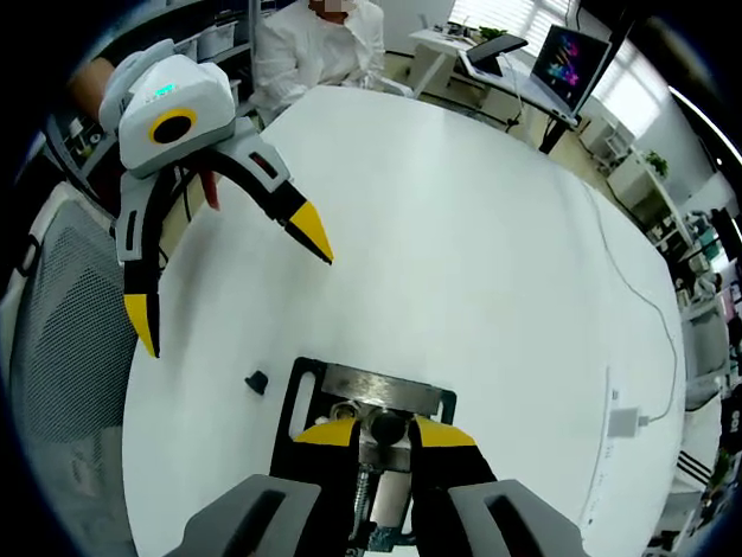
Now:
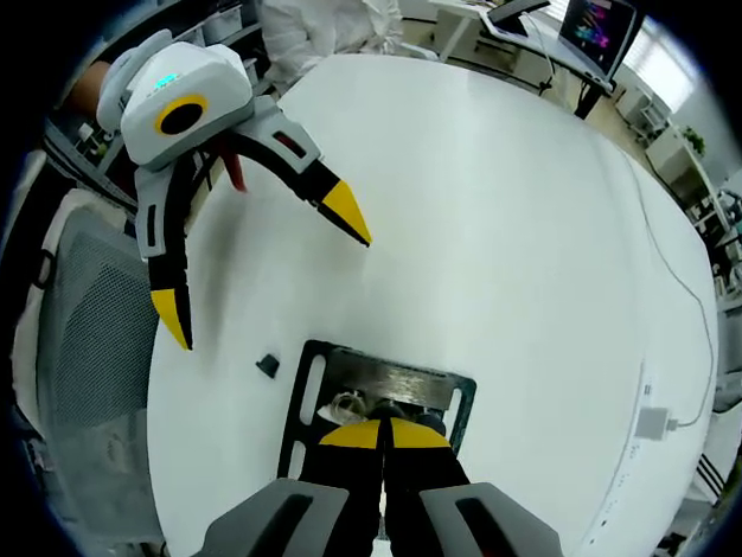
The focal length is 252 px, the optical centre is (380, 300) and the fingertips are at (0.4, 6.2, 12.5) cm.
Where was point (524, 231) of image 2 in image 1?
[489, 255]
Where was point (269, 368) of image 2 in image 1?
[258, 384]
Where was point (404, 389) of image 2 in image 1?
[394, 397]
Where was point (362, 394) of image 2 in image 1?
[357, 403]
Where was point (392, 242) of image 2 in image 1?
[366, 263]
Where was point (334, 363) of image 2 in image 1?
[331, 376]
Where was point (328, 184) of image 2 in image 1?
[296, 204]
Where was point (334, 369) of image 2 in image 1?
[332, 380]
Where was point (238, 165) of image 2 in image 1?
[214, 184]
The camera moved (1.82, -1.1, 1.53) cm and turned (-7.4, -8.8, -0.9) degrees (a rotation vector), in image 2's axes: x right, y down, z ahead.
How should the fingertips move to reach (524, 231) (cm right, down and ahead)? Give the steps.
In image 1: (489, 255)
Lens distortion: too large to triangulate
Depth ≈ 21.2 cm
Right of the camera ≈ 14.1 cm
Down from the camera ≈ -6.8 cm
From the fingertips = (right, down, depth) - fingertips = (14.1, -6.8, 21.2) - (0.4, 6.2, 12.5) = (13.7, -13.0, 8.7) cm
Between the fingers? no
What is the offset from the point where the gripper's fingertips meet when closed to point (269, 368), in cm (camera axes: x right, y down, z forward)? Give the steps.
In image 1: (258, 384)
Lens distortion: too large to triangulate
Depth ≈ 17.5 cm
Right of the camera ≈ -8.5 cm
Down from the camera ≈ 5.2 cm
From the fingertips = (right, down, depth) - fingertips = (-8.5, 5.2, 17.5) - (0.4, 6.2, 12.5) = (-8.9, -1.0, 5.0) cm
Between the fingers? no
